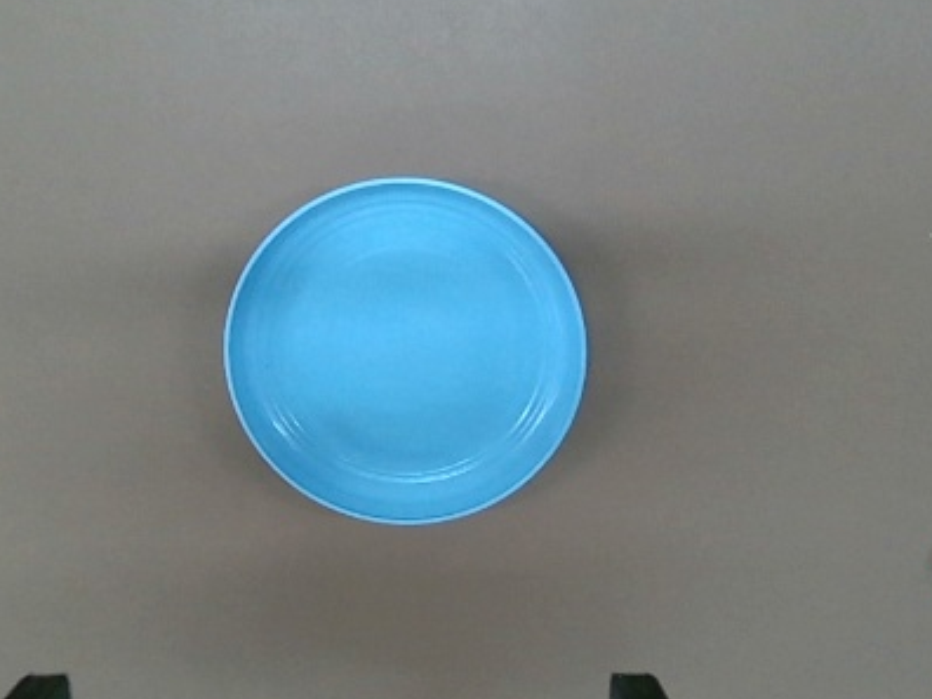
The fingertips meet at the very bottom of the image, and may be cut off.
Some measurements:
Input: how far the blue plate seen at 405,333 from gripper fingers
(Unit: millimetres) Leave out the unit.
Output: 359
